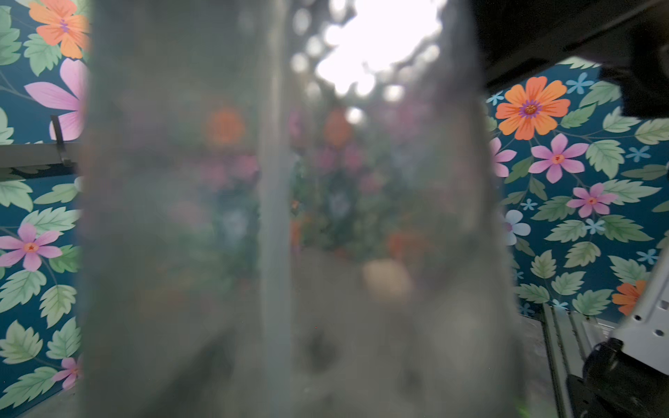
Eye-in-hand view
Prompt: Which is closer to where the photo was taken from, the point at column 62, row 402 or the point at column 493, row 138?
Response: The point at column 62, row 402.

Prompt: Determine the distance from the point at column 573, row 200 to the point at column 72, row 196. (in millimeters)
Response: 987 mm.

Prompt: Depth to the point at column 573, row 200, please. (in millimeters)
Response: 496 mm.

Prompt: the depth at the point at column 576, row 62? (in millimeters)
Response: 446 mm.

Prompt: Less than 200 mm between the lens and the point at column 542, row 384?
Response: No.

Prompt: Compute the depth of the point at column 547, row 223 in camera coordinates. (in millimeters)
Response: 528 mm.

